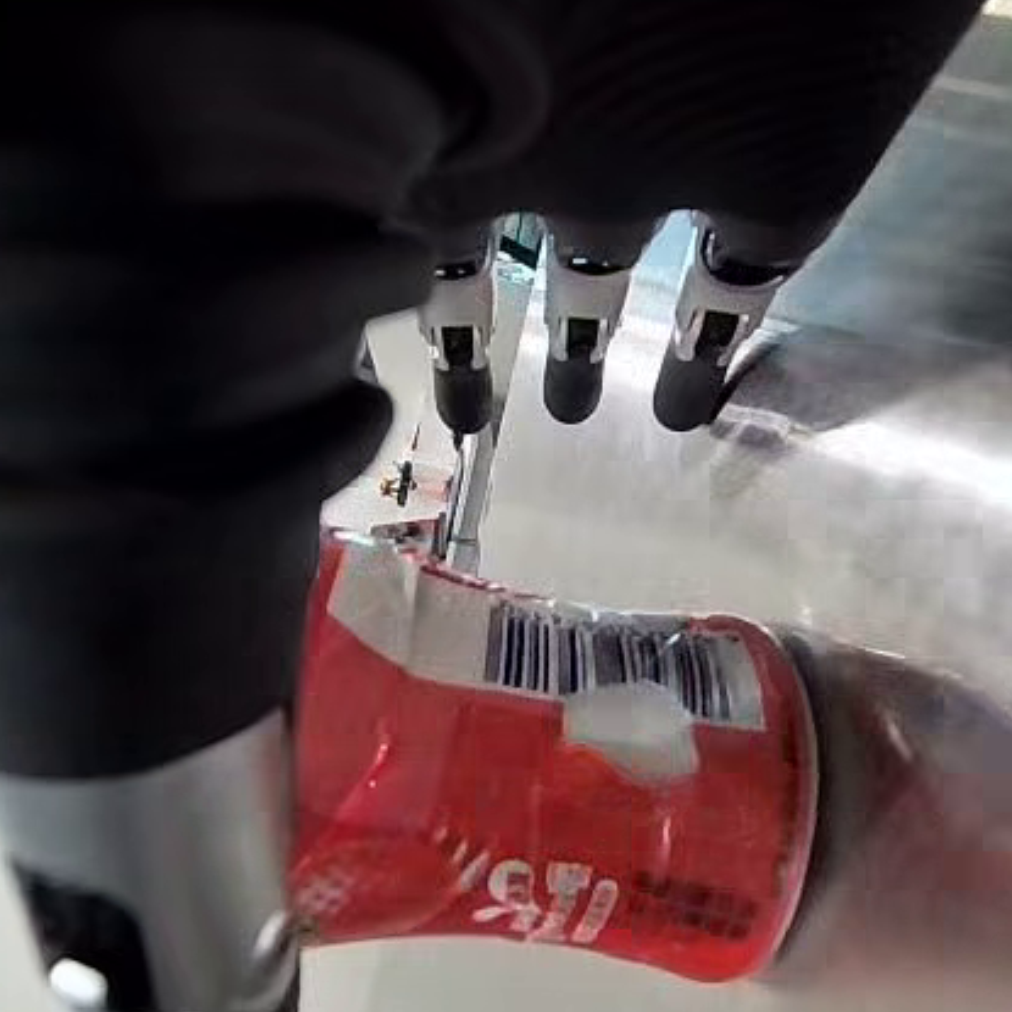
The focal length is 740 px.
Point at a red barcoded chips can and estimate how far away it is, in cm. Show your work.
Pixel: (527, 769)
Edge pixels: (539, 942), (573, 605)
Size in the image = sqrt((573 - 539)**2 + (942 - 605)**2) = 339 px
True size ~ 5.7 cm
Depth = focal length * true size / size in the image = 740 * 5.7 / 339 = 12.4 cm
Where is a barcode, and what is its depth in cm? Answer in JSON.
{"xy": [549, 654], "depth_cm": 12.7}
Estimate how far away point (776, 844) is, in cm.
12.7
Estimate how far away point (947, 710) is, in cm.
13.8
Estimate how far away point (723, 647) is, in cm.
13.3
